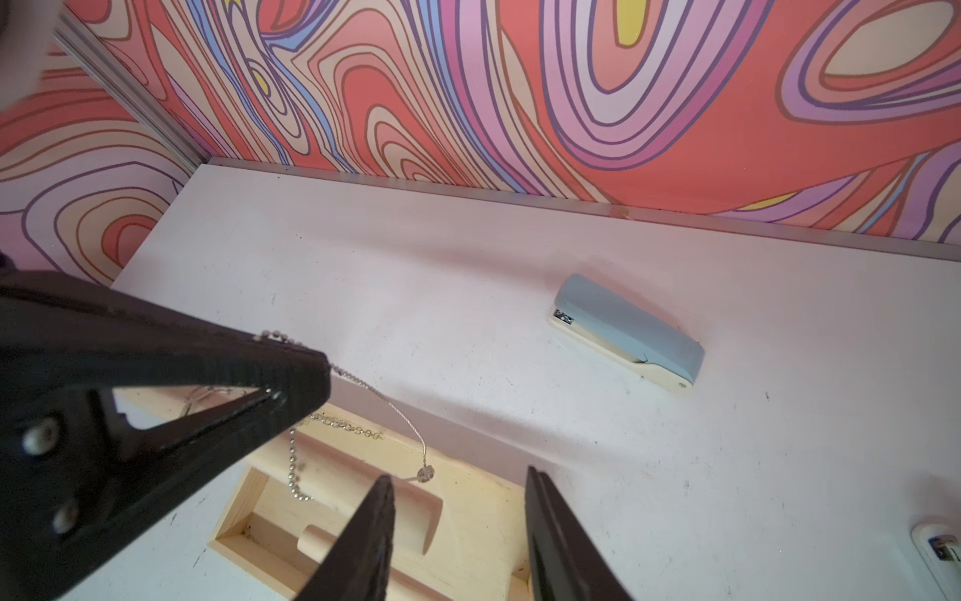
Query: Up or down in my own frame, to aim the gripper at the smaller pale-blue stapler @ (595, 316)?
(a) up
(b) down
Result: (b)
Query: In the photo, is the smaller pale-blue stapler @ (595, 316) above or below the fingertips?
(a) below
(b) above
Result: (b)
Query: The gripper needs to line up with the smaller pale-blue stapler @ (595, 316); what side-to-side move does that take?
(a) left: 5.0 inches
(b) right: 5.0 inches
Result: (b)
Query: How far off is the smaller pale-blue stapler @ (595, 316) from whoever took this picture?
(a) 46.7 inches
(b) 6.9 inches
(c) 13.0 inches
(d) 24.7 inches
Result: (c)
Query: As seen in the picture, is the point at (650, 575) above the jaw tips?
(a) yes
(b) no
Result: (b)
